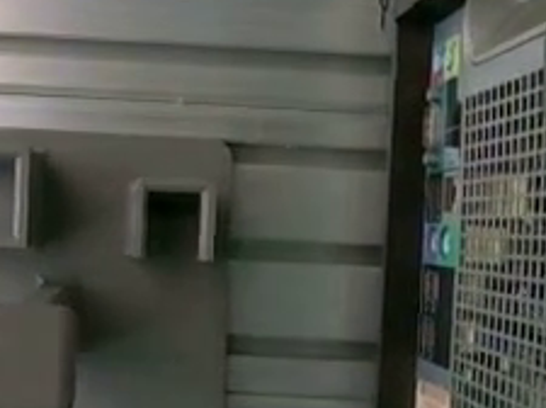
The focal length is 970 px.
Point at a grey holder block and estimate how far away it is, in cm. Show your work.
Position in the image: (171, 214)
Opposite edges: (126, 217), (218, 222)
Size in the image = sqrt((218 - 126)**2 + (222 - 217)**2) = 92 px
Actual size ~ 3.4 cm
Distance from the camera = focal length * actual size / size in the image = 970 * 3.4 / 92 = 35.8 cm
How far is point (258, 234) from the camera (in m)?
0.401
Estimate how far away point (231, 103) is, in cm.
40.3
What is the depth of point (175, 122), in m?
0.402
